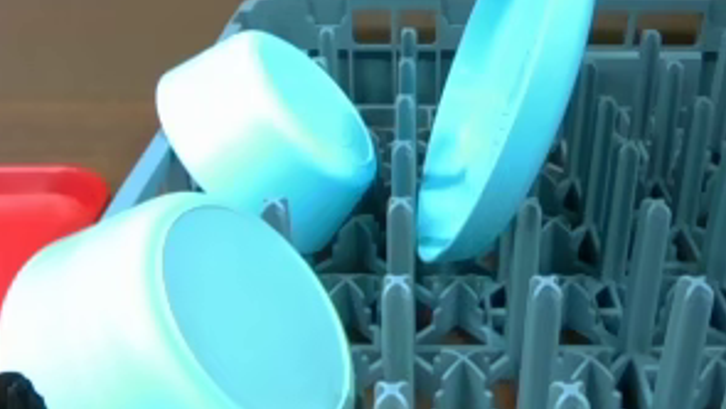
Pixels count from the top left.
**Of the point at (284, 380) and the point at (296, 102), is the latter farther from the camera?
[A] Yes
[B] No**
[A]

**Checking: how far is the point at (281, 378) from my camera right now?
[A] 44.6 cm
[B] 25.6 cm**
[B]

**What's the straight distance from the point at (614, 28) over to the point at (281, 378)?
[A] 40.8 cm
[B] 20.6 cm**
[A]

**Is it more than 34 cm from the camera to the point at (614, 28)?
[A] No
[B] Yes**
[B]

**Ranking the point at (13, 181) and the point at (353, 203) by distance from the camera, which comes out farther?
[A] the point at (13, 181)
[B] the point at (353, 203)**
[A]

